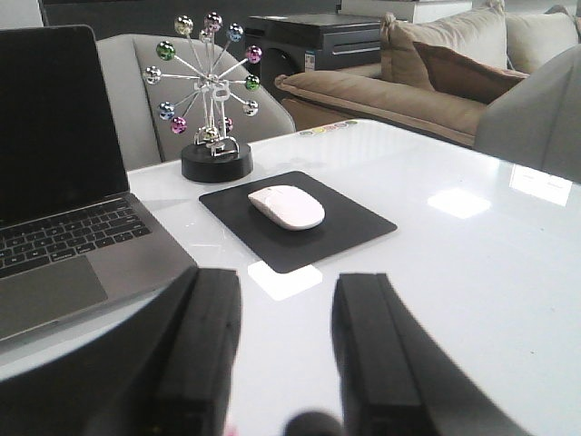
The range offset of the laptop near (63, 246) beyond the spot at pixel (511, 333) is 3.8 inches.
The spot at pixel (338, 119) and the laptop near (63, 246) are 45.5 inches apart.
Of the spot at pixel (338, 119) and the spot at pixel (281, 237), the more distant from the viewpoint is the spot at pixel (338, 119).
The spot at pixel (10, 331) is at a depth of 13.9 inches.
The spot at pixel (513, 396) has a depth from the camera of 12.2 inches.
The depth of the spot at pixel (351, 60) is 74.9 inches.
